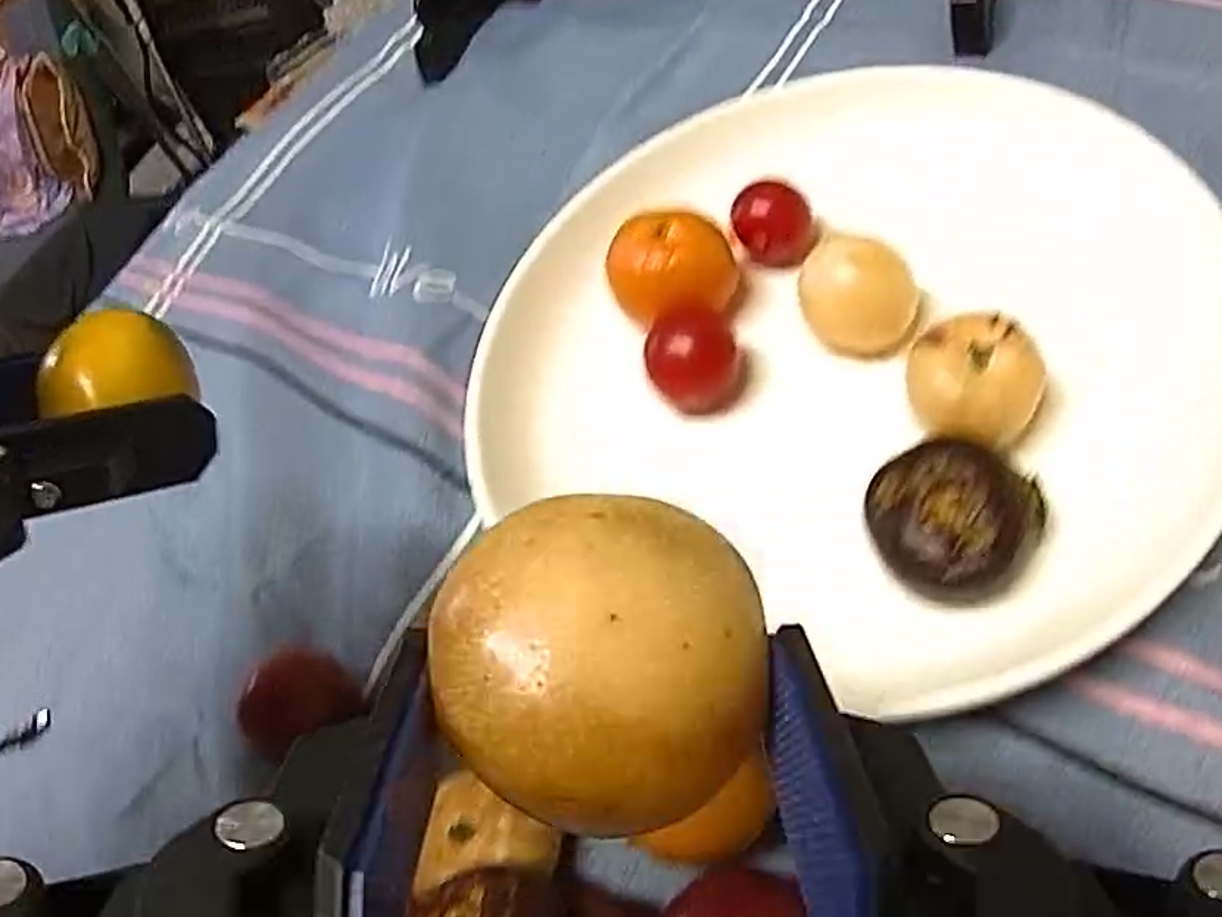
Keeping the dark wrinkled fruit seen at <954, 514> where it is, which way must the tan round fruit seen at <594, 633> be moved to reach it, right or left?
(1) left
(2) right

(2)

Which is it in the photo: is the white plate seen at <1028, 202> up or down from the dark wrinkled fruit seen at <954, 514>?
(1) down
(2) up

(2)

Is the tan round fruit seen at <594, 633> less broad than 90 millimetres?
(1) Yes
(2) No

(1)

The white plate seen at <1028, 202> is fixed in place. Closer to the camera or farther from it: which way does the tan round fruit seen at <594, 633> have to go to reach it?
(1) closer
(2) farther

(2)

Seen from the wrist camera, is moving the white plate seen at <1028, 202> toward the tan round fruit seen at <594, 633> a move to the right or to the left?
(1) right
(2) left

(2)

